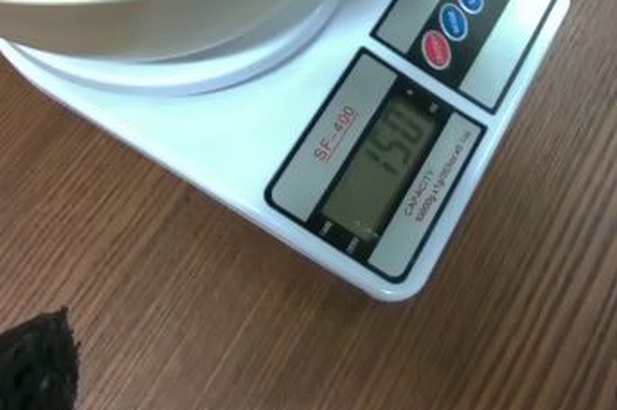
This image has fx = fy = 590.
What's the horizontal offset of the scale at (x=429, y=160) from the tool tip in this view? right by 1.0 inches
remaining fingertip advance to the scale at (x=429, y=160)? 4.6 inches
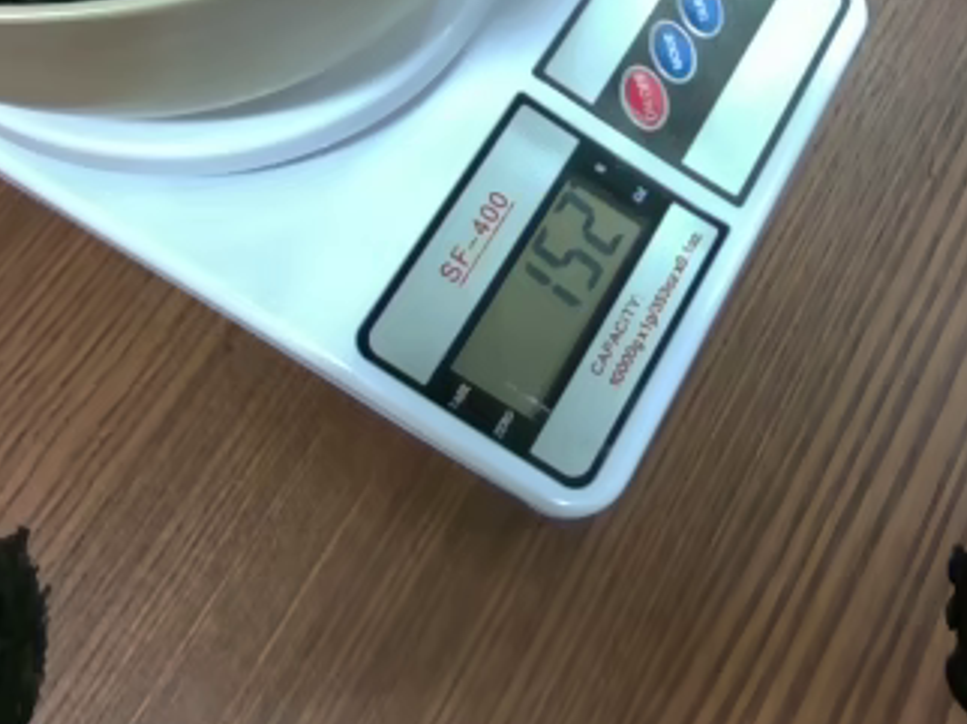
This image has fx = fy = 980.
What's the horizontal offset of the scale at (x=734, y=139) from the tool tip in this view? right by 2.0 inches
remaining fingertip advance to the scale at (x=734, y=139)? 5.7 inches
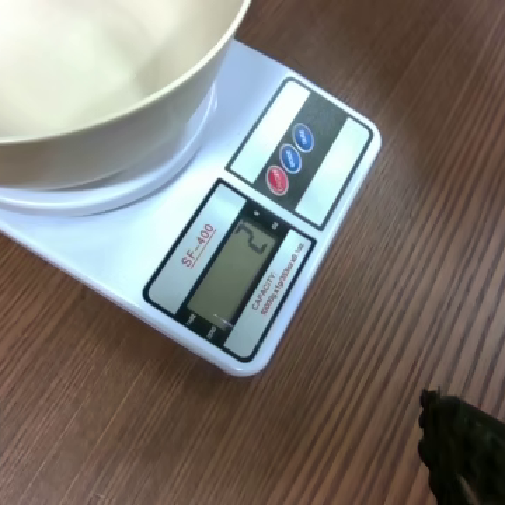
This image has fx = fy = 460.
What's the horizontal offset of the scale at (x=251, y=267) from the tool tip in this view? right by 0.6 inches
remaining fingertip advance to the scale at (x=251, y=267)? 4.5 inches
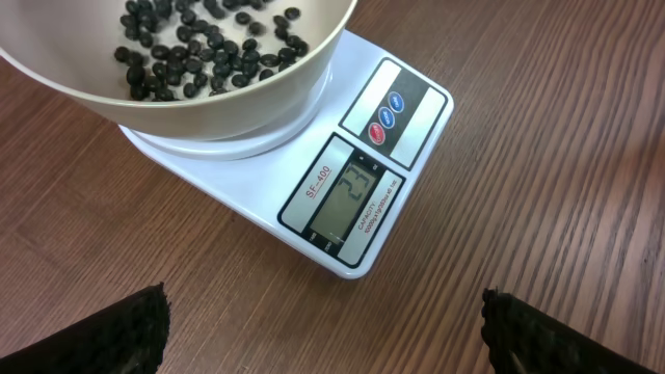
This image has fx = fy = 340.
What's the horizontal offset of the display at (x=351, y=197) from the tool tip in this view? right by 0.5 inches
remaining fingertip advance to the display at (x=351, y=197)? 4.5 inches
